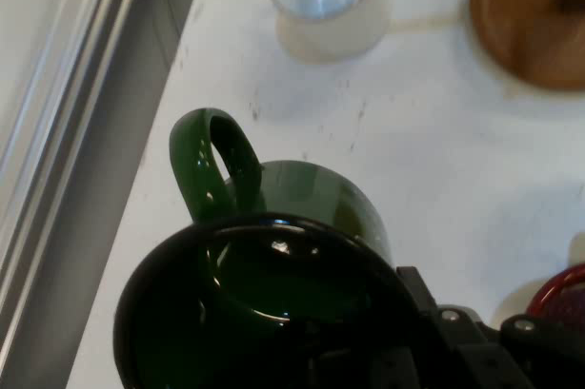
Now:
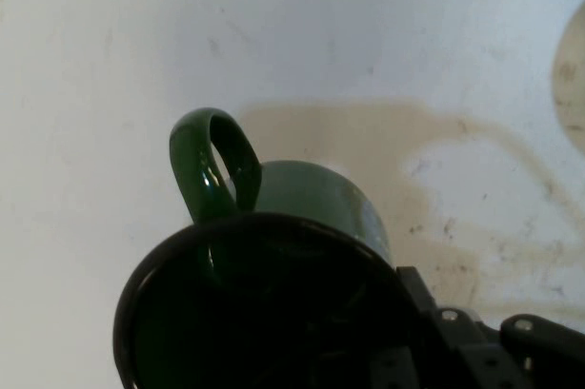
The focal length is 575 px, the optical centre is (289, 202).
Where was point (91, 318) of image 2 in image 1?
out of view
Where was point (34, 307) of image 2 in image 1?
out of view
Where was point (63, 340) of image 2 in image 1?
out of view
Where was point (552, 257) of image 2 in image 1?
out of view
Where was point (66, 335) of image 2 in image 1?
out of view
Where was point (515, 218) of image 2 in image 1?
out of view
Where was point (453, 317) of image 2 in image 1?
on the gripper
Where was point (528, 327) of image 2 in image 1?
on the gripper
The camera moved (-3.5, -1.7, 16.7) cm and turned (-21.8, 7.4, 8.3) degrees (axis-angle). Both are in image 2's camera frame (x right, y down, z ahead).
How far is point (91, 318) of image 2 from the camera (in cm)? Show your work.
Same point in image 1: out of view, so can't triangulate
Estimated depth ≈ 35.2 cm
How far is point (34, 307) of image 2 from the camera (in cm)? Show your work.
Same point in image 1: out of view, so can't triangulate
Estimated depth ≈ 36.0 cm
